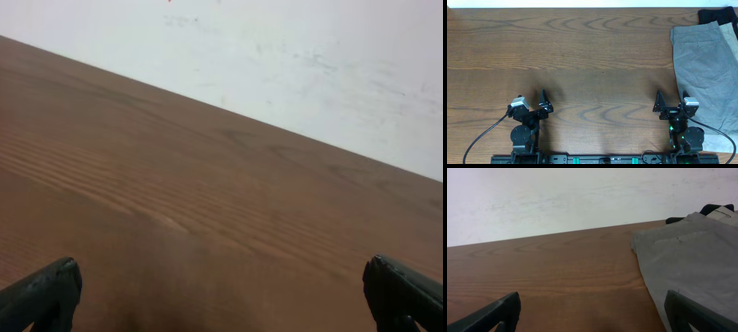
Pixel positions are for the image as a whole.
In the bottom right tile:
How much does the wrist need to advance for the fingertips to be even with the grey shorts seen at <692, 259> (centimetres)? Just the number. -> 20.5
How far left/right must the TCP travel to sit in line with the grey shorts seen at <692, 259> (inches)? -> right 8.5
